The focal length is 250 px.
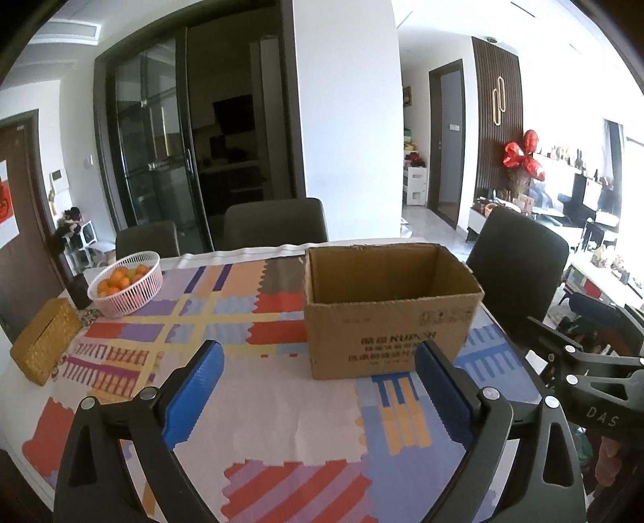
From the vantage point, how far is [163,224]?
0.789 m

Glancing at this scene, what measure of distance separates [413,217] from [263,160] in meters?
2.207

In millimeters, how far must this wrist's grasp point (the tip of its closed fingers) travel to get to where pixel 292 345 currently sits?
303

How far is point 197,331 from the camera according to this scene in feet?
1.478

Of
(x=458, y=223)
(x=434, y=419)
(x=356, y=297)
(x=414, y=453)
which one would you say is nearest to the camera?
(x=414, y=453)

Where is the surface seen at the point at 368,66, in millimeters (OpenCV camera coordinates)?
(280, -1165, 1012)

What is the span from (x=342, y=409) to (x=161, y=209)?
186.5 centimetres

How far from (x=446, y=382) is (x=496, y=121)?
276.9 centimetres

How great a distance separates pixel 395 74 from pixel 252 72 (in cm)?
91.8

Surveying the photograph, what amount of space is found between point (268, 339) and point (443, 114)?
3715 millimetres

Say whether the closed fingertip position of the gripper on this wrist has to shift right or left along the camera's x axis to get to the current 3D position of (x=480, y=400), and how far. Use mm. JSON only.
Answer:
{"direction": "right", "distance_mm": 56}

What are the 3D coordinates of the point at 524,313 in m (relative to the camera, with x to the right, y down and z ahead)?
(0.649, 0.125, 0.577)

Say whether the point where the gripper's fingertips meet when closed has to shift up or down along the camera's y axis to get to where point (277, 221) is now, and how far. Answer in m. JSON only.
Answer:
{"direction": "up", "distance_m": 0.216}

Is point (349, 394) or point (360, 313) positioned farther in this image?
point (349, 394)

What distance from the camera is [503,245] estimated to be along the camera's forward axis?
67.7cm

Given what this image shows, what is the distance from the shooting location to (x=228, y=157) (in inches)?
95.45

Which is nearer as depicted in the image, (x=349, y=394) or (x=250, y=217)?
(x=349, y=394)

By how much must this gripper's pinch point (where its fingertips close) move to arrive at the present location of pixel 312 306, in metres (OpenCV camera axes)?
(-0.007, 0.002, 0.141)

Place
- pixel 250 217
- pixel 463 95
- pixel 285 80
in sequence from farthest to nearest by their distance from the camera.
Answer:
pixel 463 95 > pixel 285 80 > pixel 250 217

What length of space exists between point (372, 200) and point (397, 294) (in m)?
1.139

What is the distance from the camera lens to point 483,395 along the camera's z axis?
0.065 metres

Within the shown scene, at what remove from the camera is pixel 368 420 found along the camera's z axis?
287 mm

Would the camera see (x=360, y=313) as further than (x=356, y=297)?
No

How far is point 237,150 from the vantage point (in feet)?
7.798

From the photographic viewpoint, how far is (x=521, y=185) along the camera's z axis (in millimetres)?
1845

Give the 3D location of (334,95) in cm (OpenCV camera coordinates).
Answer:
(8.4, -98.3, 111.1)

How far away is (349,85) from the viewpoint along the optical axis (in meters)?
1.076
